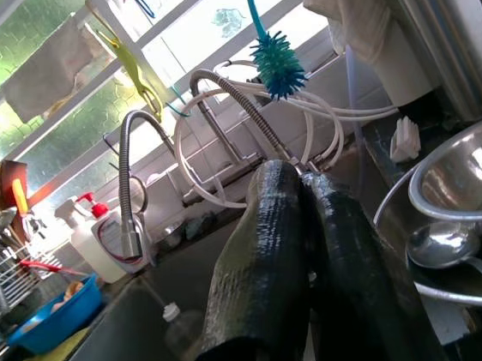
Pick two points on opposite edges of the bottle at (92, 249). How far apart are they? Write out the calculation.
Physical span ≈ 19.8 cm
Edge pixels: (65, 202), (112, 282)
Apparent span = √((112 − 65)² + (282 − 202)²) = 93 px
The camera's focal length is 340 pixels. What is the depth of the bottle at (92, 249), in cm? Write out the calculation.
Depth = focal length × physical span / apparent span = 340 × 19.8 / 93 = 72.4 cm
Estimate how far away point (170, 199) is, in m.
0.711
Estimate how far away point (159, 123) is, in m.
0.644
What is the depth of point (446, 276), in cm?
17.8
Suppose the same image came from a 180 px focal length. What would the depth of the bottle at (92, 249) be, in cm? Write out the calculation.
Depth = focal length × physical span / apparent span = 180 × 19.8 / 93 = 38.3 cm
